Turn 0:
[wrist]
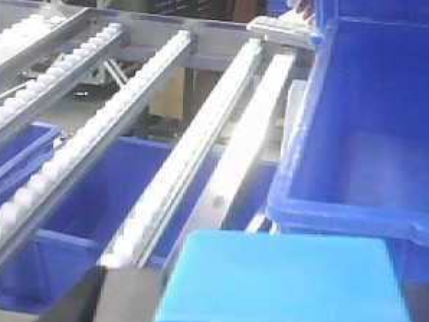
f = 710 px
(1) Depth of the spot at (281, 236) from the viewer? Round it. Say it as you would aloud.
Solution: eleven centimetres
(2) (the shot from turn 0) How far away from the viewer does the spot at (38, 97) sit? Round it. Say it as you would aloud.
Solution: one hundred four centimetres
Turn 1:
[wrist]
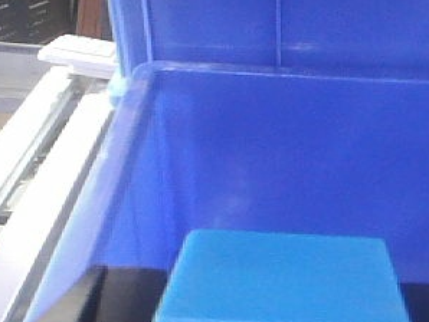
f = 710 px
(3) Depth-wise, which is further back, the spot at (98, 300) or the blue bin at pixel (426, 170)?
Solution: the blue bin at pixel (426, 170)
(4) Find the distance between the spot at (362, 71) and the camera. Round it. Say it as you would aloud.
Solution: fifty-three centimetres
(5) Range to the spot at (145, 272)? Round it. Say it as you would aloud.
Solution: eleven centimetres
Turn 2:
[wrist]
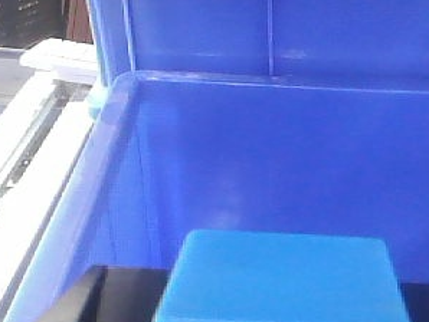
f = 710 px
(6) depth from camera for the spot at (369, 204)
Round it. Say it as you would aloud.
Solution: fifty-three centimetres
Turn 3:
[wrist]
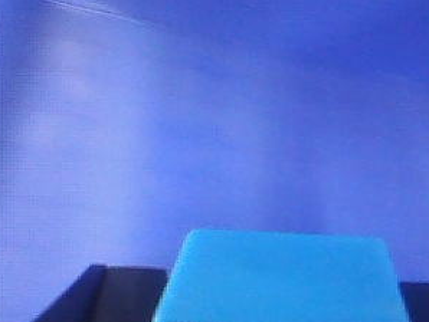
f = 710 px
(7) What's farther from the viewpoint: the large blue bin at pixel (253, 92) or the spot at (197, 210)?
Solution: the large blue bin at pixel (253, 92)
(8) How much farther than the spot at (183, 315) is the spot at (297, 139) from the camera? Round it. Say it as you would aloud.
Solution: thirty-three centimetres
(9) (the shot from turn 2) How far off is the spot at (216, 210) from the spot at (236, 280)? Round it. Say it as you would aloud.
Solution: forty-four centimetres
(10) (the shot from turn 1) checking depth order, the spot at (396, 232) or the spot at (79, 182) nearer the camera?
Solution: the spot at (396, 232)
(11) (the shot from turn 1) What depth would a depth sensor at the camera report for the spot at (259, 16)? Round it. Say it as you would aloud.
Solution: fifty-two centimetres
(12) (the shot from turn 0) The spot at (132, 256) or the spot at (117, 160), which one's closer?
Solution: the spot at (132, 256)
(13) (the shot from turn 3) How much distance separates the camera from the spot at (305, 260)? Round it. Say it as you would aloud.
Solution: ten centimetres
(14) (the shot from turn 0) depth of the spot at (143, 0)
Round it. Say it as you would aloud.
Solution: two hundred sixty-four centimetres
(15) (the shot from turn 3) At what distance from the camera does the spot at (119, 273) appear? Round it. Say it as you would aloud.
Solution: eleven centimetres
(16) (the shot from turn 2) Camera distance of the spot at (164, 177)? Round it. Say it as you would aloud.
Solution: fifty-three centimetres
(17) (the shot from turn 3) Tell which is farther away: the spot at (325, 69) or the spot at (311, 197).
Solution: the spot at (325, 69)
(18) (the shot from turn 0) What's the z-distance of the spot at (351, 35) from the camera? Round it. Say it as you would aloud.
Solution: ninety centimetres
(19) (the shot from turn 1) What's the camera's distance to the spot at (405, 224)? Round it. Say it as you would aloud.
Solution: fifty-seven centimetres
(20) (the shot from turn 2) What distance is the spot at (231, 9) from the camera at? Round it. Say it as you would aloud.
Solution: forty-eight centimetres
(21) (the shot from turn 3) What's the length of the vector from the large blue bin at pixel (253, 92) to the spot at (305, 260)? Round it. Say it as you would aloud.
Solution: thirty-four centimetres
